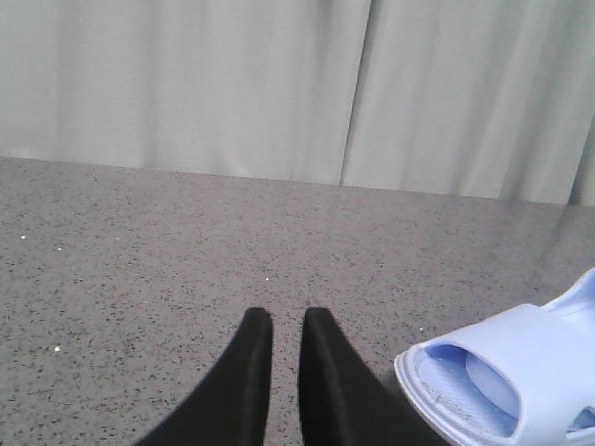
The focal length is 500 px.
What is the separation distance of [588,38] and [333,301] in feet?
1.859

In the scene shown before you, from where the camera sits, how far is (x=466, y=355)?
0.316 meters

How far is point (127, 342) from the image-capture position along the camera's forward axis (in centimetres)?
32.1

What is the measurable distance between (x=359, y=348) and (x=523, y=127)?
51.3 centimetres

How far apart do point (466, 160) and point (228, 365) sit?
27.88 inches

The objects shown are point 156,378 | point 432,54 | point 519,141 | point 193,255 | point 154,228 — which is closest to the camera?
point 156,378

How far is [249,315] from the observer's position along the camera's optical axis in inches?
4.16

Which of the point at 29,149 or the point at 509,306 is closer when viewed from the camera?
the point at 509,306

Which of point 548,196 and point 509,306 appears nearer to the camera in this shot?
point 509,306

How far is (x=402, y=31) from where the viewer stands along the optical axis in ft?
2.028

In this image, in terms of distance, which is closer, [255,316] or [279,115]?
[255,316]

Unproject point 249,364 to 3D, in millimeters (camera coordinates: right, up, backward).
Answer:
(-8, -24, -87)

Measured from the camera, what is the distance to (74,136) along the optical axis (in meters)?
0.572

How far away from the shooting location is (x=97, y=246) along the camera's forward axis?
420 mm

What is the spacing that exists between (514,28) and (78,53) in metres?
0.539

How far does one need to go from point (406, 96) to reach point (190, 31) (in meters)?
0.284

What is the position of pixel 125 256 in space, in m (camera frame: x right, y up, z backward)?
(-0.141, -0.027, -0.413)

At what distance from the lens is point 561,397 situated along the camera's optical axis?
265mm

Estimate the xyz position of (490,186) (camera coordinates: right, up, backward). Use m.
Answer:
(0.286, 0.054, -0.756)

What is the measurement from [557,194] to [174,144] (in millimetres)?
590

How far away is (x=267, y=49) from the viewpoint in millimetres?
592

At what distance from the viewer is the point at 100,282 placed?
1.227 ft

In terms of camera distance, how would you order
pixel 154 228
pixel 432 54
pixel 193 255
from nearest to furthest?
pixel 193 255, pixel 154 228, pixel 432 54
